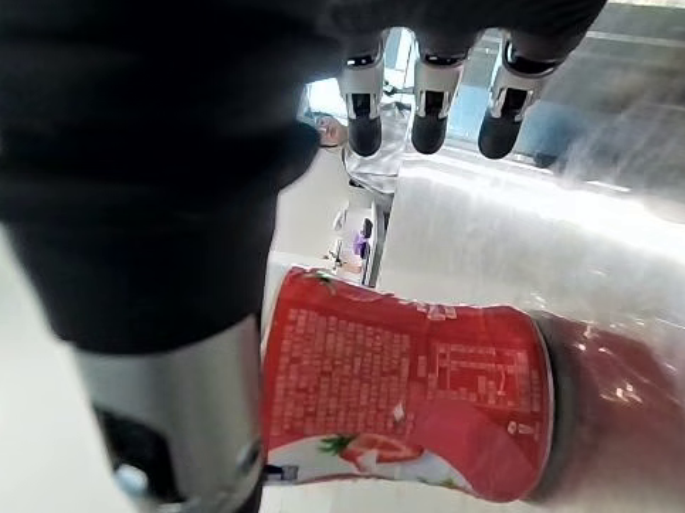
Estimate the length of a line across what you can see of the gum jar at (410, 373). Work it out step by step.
Actual size ≈ 5.4 cm
Opposite edges: (403, 479), (416, 301)
Size in pixels = sqrt((416 - 403)^2 + (479 - 301)^2) = 178 px
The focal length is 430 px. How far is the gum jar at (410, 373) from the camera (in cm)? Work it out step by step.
Depth = focal length * actual size / size in pixels = 430 * 5.4 / 178 = 13.0 cm
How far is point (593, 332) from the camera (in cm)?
14.5
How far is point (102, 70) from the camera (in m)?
0.044
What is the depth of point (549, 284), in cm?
17.8
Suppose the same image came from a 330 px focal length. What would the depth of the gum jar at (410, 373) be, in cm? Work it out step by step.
Depth = focal length * actual size / size in pixels = 330 * 5.4 / 178 = 10.0 cm
